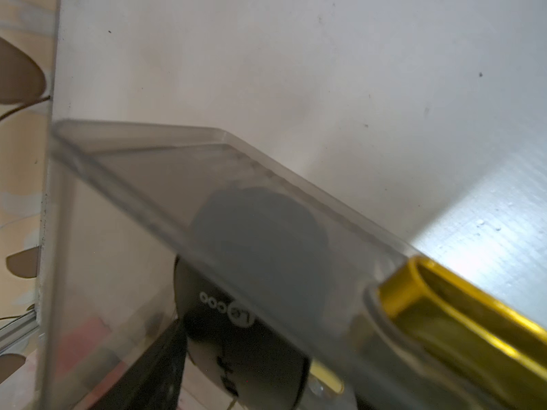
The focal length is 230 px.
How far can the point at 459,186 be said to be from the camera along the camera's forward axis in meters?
0.144

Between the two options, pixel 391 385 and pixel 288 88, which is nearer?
pixel 391 385

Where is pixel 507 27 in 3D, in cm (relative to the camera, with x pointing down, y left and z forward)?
(-8.1, -11.4, 11.7)

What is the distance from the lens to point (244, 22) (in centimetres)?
15.5

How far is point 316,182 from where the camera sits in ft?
0.565

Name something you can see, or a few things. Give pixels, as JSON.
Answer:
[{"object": "drawer wall", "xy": [251, 198]}]

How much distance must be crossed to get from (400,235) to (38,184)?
0.439 m

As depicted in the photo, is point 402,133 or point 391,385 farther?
point 402,133

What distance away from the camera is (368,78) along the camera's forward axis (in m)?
0.142

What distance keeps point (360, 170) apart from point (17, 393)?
787 mm

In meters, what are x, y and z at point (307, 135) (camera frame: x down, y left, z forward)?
(-0.046, -0.024, 0.164)

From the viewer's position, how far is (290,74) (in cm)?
15.6

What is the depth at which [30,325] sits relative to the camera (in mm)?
426

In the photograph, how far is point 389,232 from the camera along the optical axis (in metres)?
0.166

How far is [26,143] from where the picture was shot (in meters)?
0.265

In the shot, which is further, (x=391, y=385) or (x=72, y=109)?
(x=72, y=109)

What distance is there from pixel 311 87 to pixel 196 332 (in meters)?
0.147

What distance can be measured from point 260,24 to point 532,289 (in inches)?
9.14
